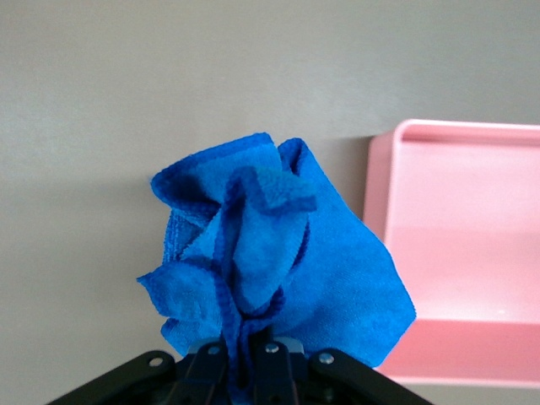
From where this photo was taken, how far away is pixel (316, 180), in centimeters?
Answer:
15.3
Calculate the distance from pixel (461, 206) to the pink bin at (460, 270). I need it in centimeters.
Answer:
7.8
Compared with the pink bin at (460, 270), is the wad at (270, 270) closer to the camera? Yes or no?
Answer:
Yes
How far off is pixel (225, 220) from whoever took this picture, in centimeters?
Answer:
12.9
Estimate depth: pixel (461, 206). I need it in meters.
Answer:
0.374
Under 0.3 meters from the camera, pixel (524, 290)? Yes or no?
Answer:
No
